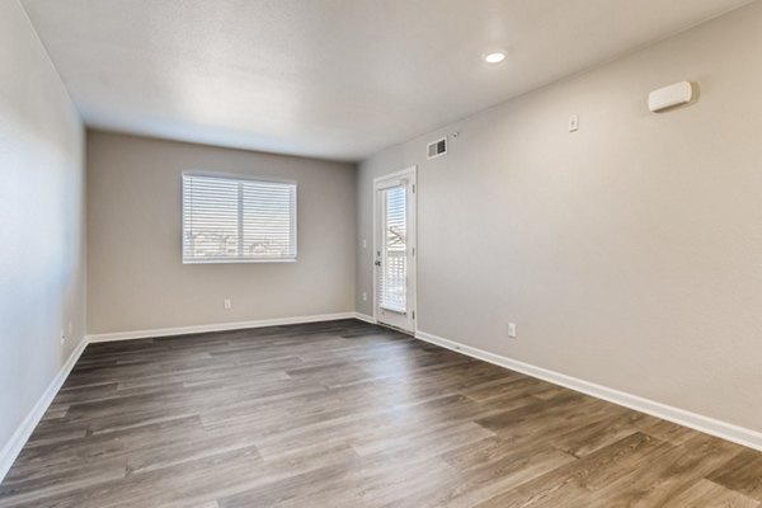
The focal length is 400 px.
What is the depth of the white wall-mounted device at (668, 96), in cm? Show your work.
Edge pixels: (647, 104), (695, 88)
Real span ≈ 32.4 cm
Apparent span = √((695 - 647)² + (104 - 88)²) = 51 px
Distance = focal length · real span / apparent span = 400 · 32.4 / 51 = 254.1 cm
